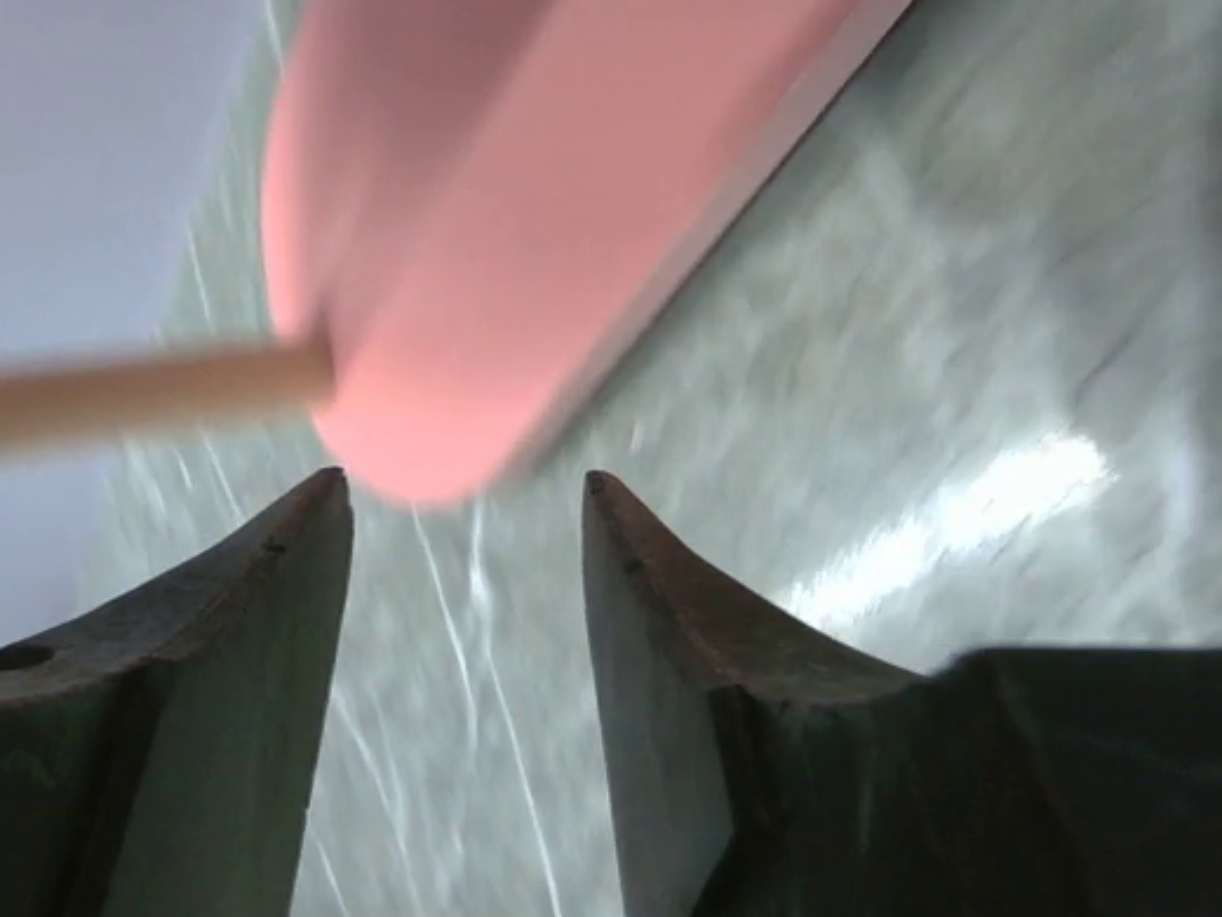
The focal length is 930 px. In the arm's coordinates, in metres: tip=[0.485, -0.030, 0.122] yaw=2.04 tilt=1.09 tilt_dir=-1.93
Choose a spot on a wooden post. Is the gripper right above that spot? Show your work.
Wooden post: at (113, 396)
Where the gripper would land: (844, 414)
Error right in the picture ≈ -0.187 m
Error up in the picture ≈ -0.011 m
Picture right, in the arm's axes = (cos(yaw), sin(yaw)) = (cos(2.04), sin(2.04)) = (-0.452, 0.892)
Picture up, in the arm's axes = (-sin(yaw), cos(yaw)) = (-0.892, -0.452)
Move = error right * picture right + error up * picture up = -0.187 * (-0.452, 0.892) + (-0.011) * (-0.892, -0.452) = (0.094, -0.162) m
Target = tip + move = (0.485, -0.030) + (0.094, -0.162) = (0.579, -0.192) m
Length of the move = sqrt(0.094^2 + (-0.162)^2) = 0.187 m
Lined up (within 0.02 m)? 0.187 >= 0.02, so no
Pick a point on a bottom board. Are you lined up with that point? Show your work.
Bottom board: at (501, 149)
Where the gripper would land: (844, 414)
Error right in the picture ≈ -0.088 m
Error up in the picture ≈ 0.064 m
Picture right, in the arm's axes = (cos(yaw), sin(yaw)) = (cos(2.04), sin(2.04)) = (-0.452, 0.892)
Picture up, in the arm's axes = (-sin(yaw), cos(yaw)) = (-0.892, -0.452)
Move = error right * picture right + error up * picture up = -0.088 * (-0.452, 0.892) + 0.064 * (-0.892, -0.452) = (-0.017, -0.107) m
Target = tip + move = (0.485, -0.030) + (-0.017, -0.107) = (0.468, -0.137) m
Length of the move = sqrt((-0.017)^2 + (-0.107)^2) = 0.108 m
Lined up (within 0.02 m)? 0.108 >= 0.02, so no
